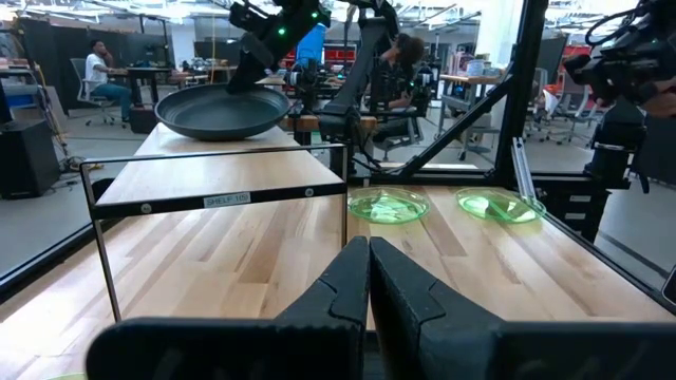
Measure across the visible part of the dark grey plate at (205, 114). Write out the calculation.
True size ≈ 18.3 cm
Edge pixels: (155, 111), (286, 111)
Size in the image = 286 - 155 = 131 px
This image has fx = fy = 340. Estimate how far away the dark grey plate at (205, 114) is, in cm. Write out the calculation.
Depth = focal length · true size / size in the image = 340 · 18.3 / 131 = 47.5 cm
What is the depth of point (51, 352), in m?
0.306
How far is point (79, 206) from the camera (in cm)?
266.6
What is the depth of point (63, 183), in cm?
319.0
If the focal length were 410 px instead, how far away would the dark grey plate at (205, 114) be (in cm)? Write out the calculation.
Depth = focal length · true size / size in the image = 410 · 18.3 / 131 = 57.3 cm
